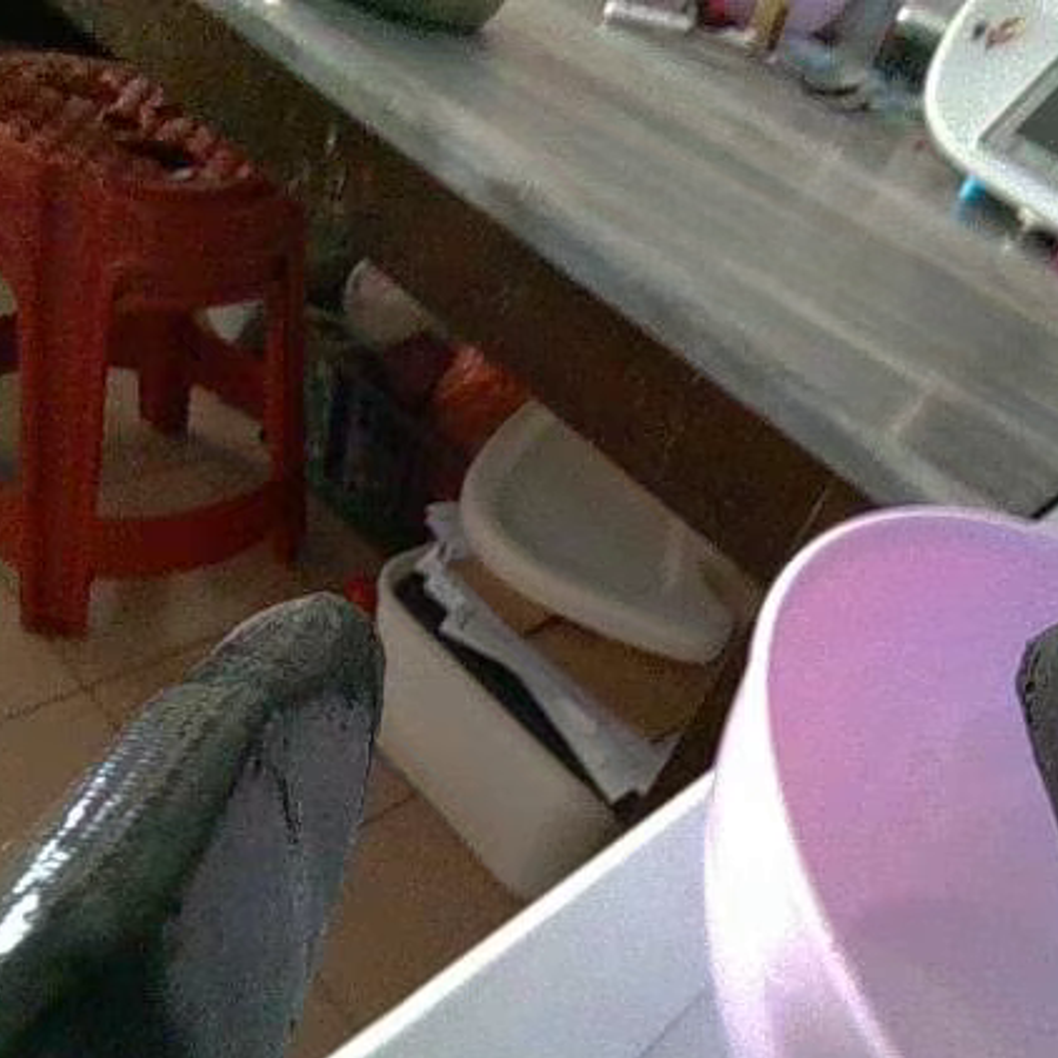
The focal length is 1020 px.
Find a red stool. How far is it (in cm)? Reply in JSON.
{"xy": [119, 219], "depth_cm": 84.1}
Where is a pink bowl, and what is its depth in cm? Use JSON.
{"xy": [871, 1034], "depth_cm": 9.5}
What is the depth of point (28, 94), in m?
0.898
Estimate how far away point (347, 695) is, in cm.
9.1
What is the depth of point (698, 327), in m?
0.387
